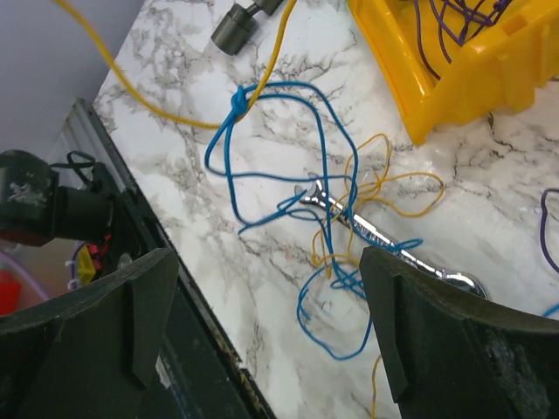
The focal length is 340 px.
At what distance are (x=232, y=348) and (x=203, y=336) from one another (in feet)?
0.123

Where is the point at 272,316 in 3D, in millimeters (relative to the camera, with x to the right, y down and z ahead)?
(-7, 81, 264)

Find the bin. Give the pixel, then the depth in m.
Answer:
(454, 78), 0.149 m

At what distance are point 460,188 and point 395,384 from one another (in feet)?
0.437

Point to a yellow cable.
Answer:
(278, 35)

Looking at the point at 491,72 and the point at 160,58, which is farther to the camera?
the point at 160,58

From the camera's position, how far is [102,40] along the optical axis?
56.6 centimetres

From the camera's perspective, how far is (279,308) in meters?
0.262

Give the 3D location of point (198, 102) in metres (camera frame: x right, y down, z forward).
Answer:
(-0.092, -0.120, 0.377)

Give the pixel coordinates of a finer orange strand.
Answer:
[384,175]

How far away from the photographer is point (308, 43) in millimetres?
295

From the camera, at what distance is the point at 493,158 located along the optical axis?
0.193m

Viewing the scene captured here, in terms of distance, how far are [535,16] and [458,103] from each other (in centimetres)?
4.8

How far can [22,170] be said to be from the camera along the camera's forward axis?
0.339m

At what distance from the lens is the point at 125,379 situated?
100 millimetres

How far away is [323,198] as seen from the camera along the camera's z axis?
254 mm

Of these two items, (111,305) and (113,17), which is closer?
(111,305)

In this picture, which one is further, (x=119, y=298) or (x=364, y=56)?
(x=364, y=56)

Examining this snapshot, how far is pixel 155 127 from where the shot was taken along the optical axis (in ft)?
1.389

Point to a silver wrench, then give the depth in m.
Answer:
(384, 240), 0.221 m

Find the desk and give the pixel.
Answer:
(489, 175)

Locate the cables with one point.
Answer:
(323, 227)

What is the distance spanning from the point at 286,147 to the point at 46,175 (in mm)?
263
